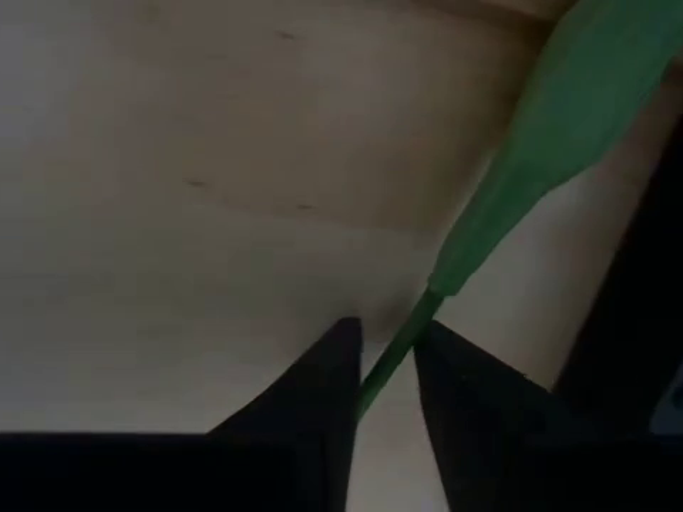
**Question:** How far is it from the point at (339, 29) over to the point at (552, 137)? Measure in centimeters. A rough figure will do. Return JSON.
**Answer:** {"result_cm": 4}

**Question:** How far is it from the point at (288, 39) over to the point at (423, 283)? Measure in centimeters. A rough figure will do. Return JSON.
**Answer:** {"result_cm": 5}

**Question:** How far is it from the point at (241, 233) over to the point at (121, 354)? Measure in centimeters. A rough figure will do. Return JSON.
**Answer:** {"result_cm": 4}

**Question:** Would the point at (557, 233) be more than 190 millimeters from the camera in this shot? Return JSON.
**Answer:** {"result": false}

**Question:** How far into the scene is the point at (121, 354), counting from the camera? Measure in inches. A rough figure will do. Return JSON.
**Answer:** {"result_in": 4}

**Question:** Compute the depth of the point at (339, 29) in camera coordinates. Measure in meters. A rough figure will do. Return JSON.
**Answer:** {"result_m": 0.07}

